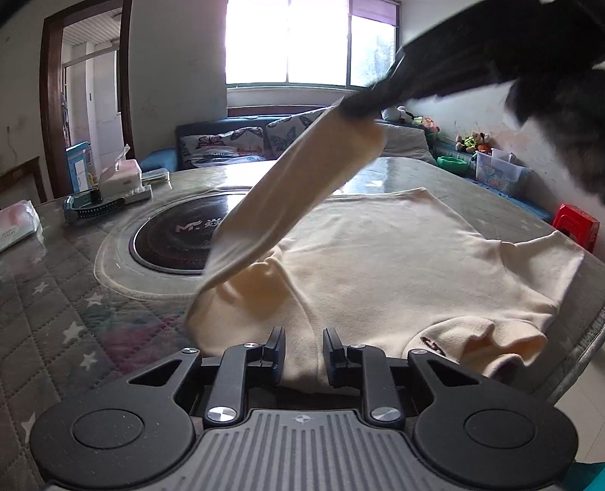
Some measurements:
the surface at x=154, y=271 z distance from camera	0.26 meters
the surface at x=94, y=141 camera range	3.13 meters
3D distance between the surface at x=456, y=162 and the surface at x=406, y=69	2.37 meters
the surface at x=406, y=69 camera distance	0.10 meters
